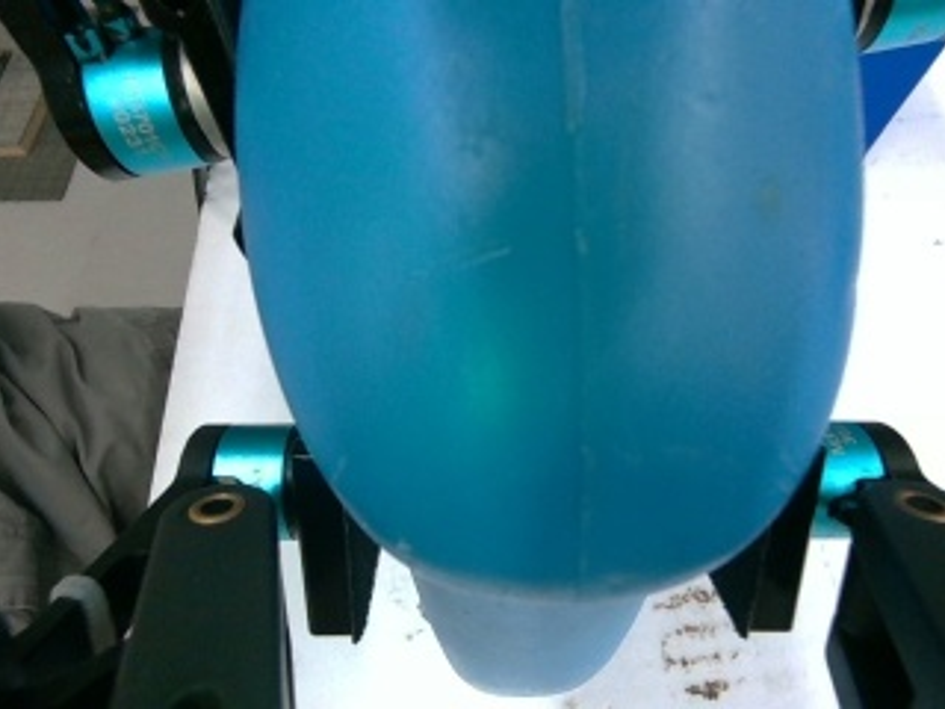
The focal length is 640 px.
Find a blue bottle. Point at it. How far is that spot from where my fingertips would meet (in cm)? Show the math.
Where the fingertips would meet: at (509, 403), depth ≈ 11.2 cm
Blue bottle: at (550, 178), depth ≈ 4.7 cm
Forward = object depth − fingertip depth = 4.7 − 11.2 = -6.5 cm
Right of the fingertips ≈ -0.2 cm
Down from the fingertips ≈ -2.1 cm
Distance = √(forward² + right² + down²) = √((-6.5)² + (-0.2)² + (-2.1)²) = 6.8 cm
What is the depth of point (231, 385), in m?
0.326
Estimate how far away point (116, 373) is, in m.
0.365
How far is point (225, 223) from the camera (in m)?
0.376
